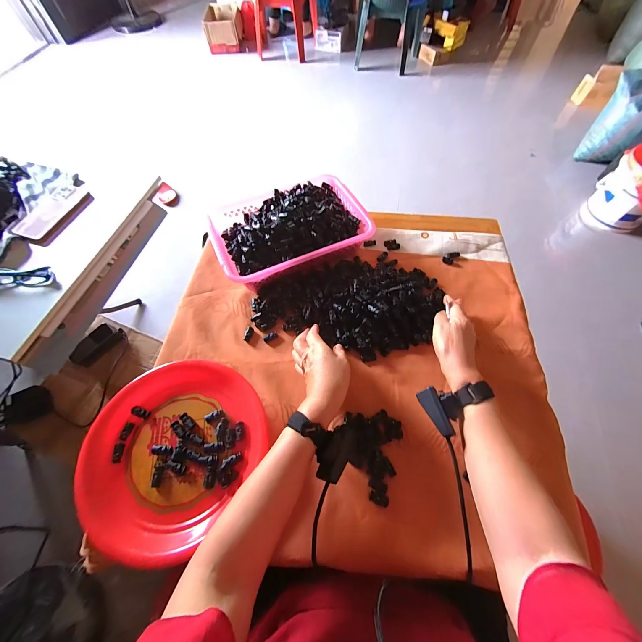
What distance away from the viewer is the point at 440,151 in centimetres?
190.9

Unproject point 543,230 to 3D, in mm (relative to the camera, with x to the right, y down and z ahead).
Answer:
(1211, -492, 1524)

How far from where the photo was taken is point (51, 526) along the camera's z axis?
763mm

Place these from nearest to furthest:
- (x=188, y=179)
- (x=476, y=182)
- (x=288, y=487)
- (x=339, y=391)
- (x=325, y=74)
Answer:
(x=288, y=487)
(x=339, y=391)
(x=188, y=179)
(x=476, y=182)
(x=325, y=74)

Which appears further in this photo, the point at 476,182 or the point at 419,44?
the point at 419,44

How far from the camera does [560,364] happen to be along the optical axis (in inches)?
55.02

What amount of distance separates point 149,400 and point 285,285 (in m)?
0.304

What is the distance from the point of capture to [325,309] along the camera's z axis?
525 millimetres

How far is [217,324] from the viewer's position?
536 mm

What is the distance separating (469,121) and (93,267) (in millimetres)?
2621

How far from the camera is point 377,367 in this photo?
0.497 metres

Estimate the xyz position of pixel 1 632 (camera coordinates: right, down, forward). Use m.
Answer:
(-0.750, 0.731, 0.657)

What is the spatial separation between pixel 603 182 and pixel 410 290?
4.693 feet

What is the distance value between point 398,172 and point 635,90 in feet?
3.620

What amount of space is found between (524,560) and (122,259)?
0.934m

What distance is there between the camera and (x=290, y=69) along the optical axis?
2078 millimetres

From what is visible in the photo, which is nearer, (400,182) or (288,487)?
(288,487)

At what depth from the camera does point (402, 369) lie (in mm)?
493

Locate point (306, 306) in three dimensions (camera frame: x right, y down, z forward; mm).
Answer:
(-28, -28, 541)

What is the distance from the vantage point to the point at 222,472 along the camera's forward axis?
0.394 meters

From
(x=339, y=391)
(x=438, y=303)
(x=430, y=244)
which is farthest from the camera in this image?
(x=430, y=244)

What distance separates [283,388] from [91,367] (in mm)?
690
